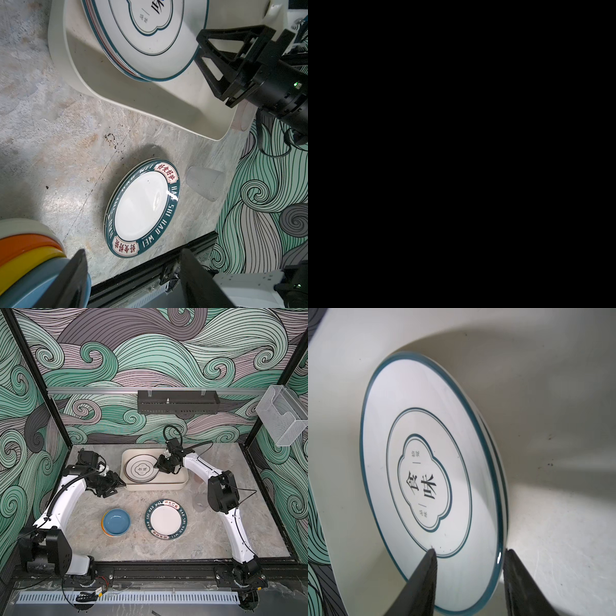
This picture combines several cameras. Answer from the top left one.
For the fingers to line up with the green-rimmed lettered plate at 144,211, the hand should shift 2.9 cm to the right.
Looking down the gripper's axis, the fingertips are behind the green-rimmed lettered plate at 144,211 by 23.4 cm.
